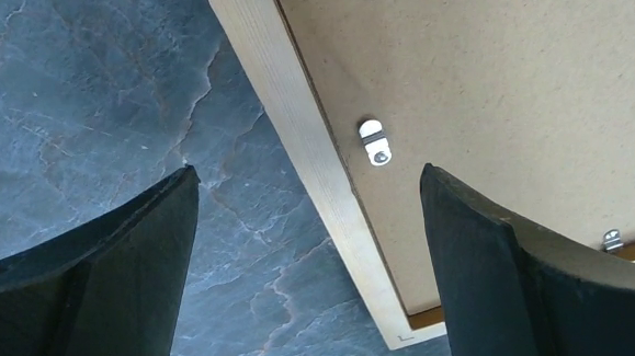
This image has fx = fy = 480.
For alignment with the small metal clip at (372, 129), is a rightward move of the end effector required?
yes
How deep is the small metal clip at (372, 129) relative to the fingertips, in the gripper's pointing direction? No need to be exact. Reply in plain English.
Along the tool axis, the small metal clip at (372, 129) sits beyond the tool tip by 0.02 meters.
